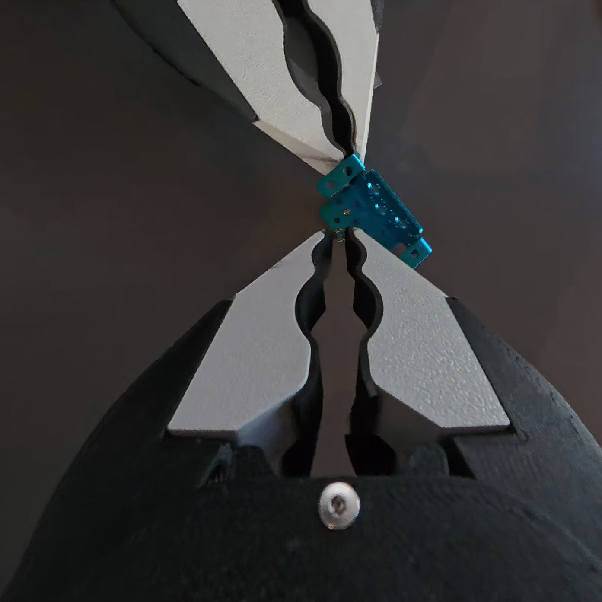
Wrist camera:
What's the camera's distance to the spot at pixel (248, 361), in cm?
8.2 centimeters

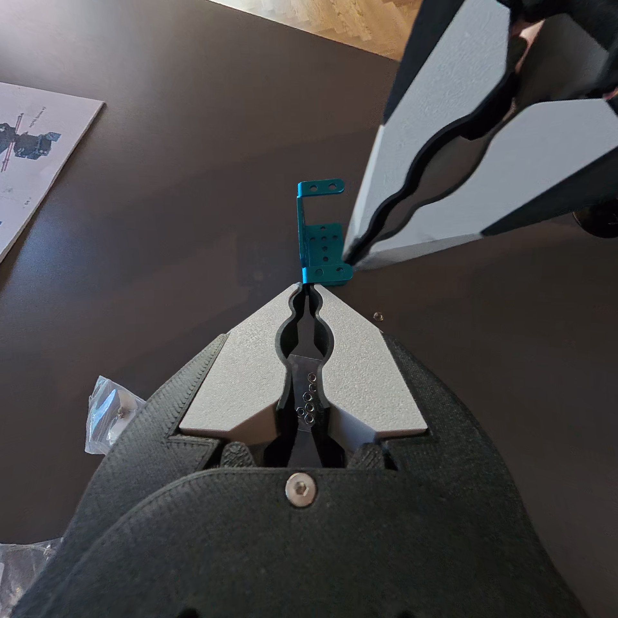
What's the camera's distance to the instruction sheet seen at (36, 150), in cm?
20.3 centimeters

